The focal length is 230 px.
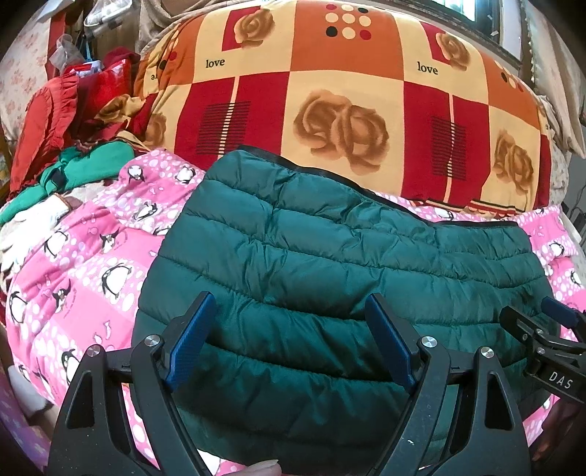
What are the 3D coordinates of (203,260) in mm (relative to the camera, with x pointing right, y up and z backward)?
(-60, -14, -146)

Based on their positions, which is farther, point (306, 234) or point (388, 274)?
point (306, 234)

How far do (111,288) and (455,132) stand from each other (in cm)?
71.0

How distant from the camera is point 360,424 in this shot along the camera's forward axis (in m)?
0.087

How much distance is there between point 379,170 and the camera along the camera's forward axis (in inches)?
16.85

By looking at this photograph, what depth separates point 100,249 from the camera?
0.281 meters

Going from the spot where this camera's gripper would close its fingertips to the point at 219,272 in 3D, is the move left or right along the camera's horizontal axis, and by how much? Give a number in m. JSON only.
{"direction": "left", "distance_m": 0.046}

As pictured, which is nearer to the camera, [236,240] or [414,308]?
[414,308]

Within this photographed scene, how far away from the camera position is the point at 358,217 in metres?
0.191

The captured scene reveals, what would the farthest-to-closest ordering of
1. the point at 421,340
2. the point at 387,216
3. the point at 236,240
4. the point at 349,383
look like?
the point at 387,216
the point at 236,240
the point at 349,383
the point at 421,340

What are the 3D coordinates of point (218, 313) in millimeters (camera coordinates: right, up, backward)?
(-44, -44, -127)

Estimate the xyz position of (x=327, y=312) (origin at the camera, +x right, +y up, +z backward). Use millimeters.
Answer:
(23, -45, -135)

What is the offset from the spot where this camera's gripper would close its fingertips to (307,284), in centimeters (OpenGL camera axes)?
(1.1, 0.6, -1.4)

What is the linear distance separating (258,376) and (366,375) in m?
0.061

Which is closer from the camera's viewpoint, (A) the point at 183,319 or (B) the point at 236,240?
(A) the point at 183,319

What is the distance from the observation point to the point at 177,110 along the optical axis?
45.8 centimetres

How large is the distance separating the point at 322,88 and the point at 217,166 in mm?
358

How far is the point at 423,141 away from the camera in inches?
15.69

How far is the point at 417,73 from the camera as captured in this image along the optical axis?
0.352 m

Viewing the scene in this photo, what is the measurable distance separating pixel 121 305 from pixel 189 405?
7.27 inches

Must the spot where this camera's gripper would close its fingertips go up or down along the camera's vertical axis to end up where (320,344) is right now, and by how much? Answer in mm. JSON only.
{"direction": "down", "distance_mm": 25}

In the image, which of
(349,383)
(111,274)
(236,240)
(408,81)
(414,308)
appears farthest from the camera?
(408,81)

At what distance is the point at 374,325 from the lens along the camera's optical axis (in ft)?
0.336

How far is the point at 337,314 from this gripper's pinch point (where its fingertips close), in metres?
0.032

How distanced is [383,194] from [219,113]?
41.1 cm

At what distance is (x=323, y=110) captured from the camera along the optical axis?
1.366ft

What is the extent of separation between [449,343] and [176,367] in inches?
6.10
